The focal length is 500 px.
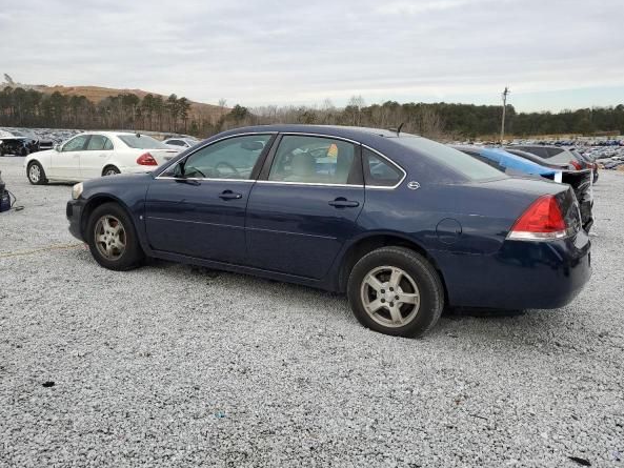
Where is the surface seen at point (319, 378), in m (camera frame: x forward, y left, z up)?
(3.08, -0.05, -0.88)

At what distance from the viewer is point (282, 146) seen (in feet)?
14.1

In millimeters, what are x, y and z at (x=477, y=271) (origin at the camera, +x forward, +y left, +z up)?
(3320, -1096, -251)

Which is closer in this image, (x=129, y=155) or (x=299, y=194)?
(x=299, y=194)

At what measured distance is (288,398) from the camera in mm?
2851

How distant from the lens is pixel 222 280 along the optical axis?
5.03 m

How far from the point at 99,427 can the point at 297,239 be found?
1958 mm

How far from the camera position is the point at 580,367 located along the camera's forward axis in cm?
328

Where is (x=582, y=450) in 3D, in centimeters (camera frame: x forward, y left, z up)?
(239, -130, -104)

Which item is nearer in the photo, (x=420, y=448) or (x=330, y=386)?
(x=420, y=448)

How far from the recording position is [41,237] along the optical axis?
274 inches

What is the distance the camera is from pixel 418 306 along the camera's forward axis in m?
3.55

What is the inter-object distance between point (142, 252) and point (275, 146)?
1.87 meters

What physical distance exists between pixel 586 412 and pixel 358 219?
73.2 inches

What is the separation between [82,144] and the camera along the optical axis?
12498mm

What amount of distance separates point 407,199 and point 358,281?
0.71 metres

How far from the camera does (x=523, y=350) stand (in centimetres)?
353

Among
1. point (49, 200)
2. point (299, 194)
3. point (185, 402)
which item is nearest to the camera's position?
point (185, 402)

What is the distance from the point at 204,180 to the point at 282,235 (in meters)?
1.04

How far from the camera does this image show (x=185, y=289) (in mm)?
4724

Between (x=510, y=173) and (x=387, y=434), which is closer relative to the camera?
(x=387, y=434)

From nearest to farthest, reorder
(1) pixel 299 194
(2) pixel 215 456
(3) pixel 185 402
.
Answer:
(2) pixel 215 456
(3) pixel 185 402
(1) pixel 299 194

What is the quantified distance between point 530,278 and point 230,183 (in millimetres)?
2536
